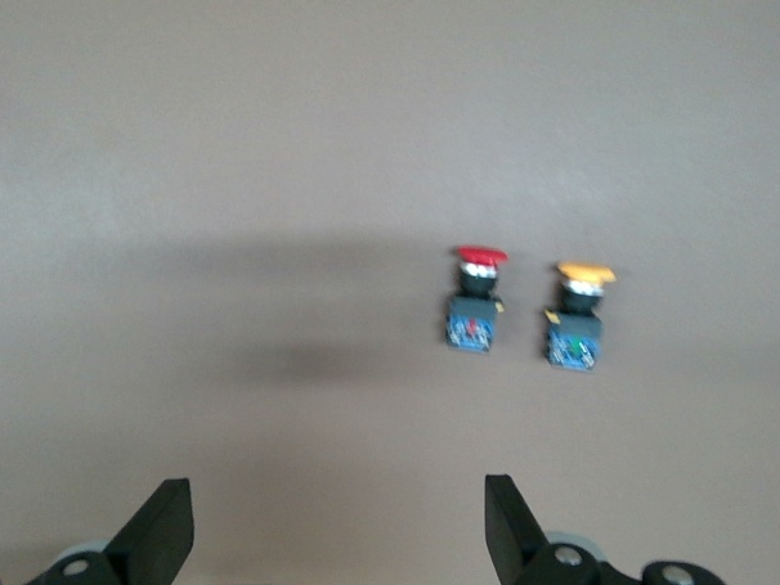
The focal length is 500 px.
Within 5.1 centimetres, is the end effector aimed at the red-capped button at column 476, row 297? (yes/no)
No
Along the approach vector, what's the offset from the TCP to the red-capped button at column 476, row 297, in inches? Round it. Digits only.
9
